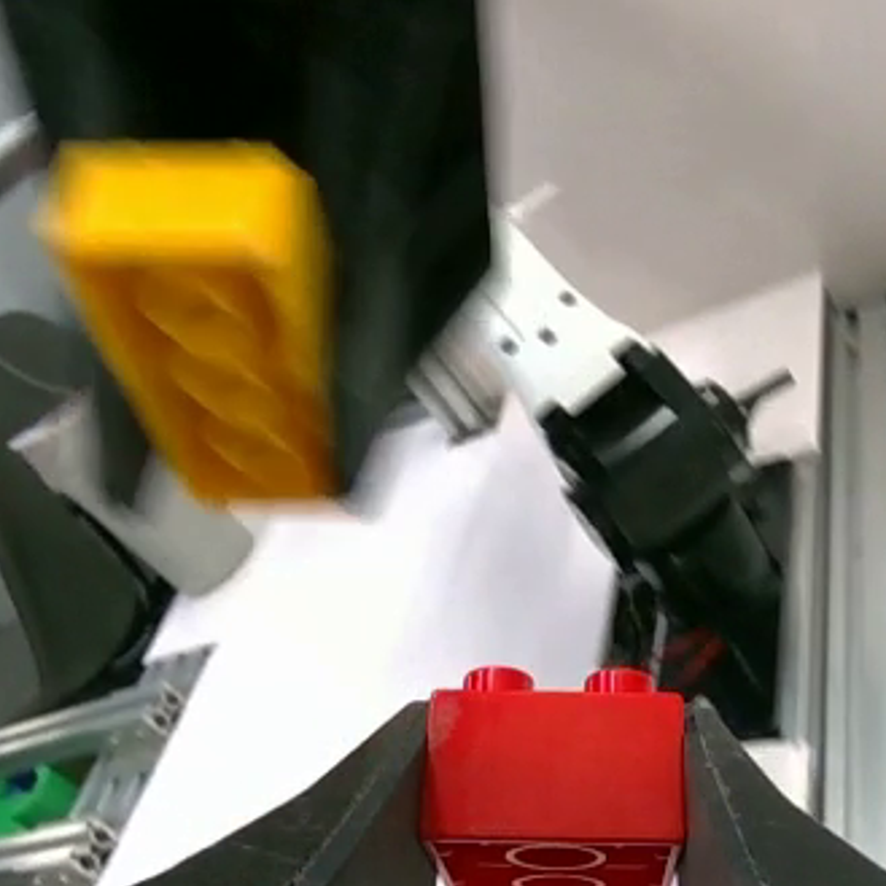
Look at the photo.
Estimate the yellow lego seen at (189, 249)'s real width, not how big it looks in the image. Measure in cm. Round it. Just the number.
3

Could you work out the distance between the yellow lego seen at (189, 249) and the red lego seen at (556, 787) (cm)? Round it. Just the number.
9

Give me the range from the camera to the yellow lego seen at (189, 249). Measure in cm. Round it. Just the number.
14

